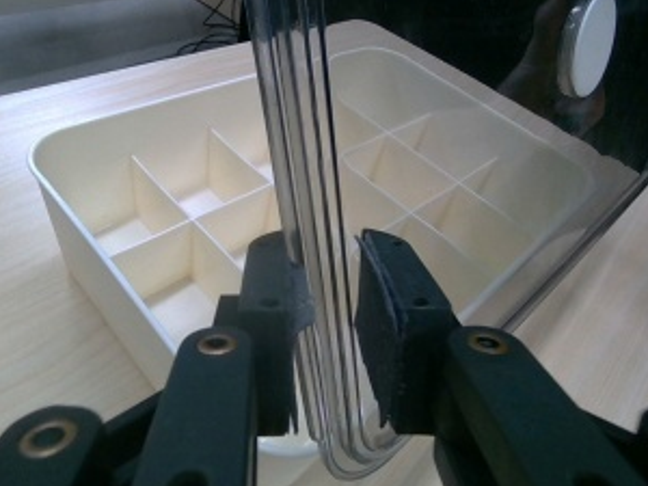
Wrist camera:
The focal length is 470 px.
**Question:** Tell me the distance from the camera to the spot at (208, 7). [inches]
**Answer:** around 79.9 inches

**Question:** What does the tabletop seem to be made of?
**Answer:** It seems to be made of pale wood or a wood-look laminate.

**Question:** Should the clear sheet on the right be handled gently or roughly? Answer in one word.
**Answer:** Gently

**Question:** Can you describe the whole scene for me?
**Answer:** A dark two-fingered gripper is in front of a cream-coloured tray divided into square compartments, which sits on a pale wood-look table. Between the gripper's fingers is a shiny, thin object with several parallel lines, curved at the bottom. A see-through sheet covers part of the view on the right, and a round white object is near the dark area in the upper right.

